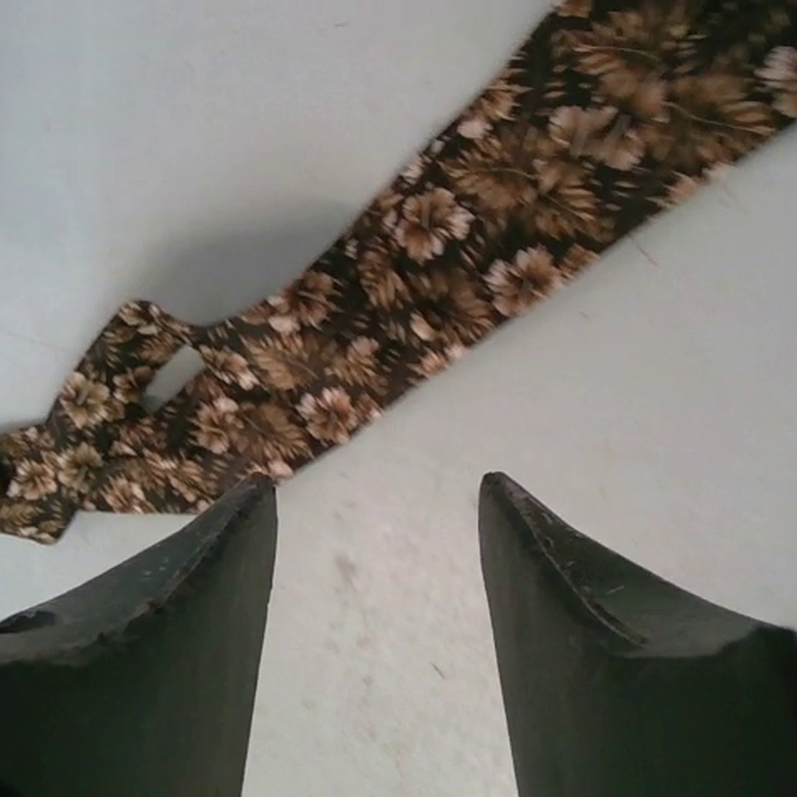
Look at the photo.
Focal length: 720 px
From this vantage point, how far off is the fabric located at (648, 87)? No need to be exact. 20 centimetres
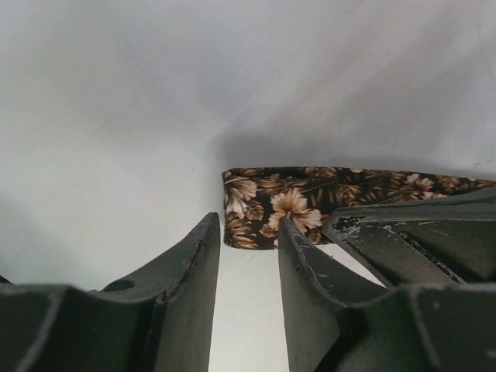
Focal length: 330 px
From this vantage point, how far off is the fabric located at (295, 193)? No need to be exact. 18 centimetres
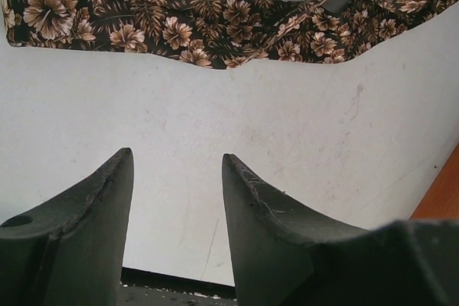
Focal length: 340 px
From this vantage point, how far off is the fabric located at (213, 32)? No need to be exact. 26 centimetres
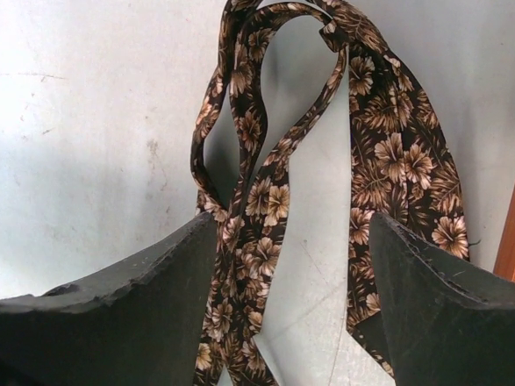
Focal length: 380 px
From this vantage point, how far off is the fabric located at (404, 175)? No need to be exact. 23 centimetres
